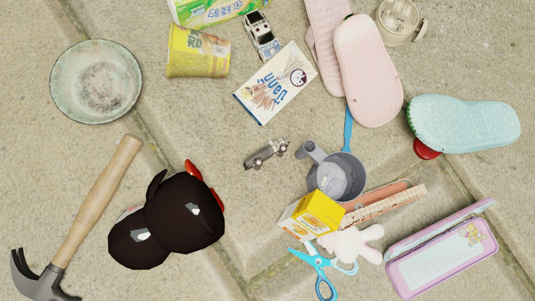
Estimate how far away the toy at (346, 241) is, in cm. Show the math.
Opposite edges: (320, 236), (378, 239)
Real span across the view ~ 10.5 cm
Apparent span = sqrt((378 - 320)**2 + (239 - 236)**2) = 58 px
Focal length ~ 380 px
Depth = focal length * real span / apparent span = 380 * 10.5 / 58 = 68.8 cm
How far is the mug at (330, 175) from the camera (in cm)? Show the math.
Opposite edges: (295, 155), (365, 183)
Real span across the view ~ 13.2 cm
Apparent span = sqrt((365 - 295)**2 + (183 - 155)**2) = 75 px
Depth = focal length * real span / apparent span = 380 * 13.2 / 75 = 66.9 cm
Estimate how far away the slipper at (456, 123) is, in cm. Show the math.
Opposite edges: (407, 119), (520, 133)
Real span across the view ~ 21.4 cm
Apparent span = sqrt((520 - 407)**2 + (133 - 119)**2) = 114 px
Depth = focal length * real span / apparent span = 380 * 21.4 / 114 = 71.3 cm
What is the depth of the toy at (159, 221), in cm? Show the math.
Opposite edges: (113, 257), (214, 190)
Real span across the view ~ 19.5 cm
Apparent span = sqrt((214 - 113)**2 + (257 - 190)**2) = 121 px
Depth = focal length * real span / apparent span = 380 * 19.5 / 121 = 61.2 cm
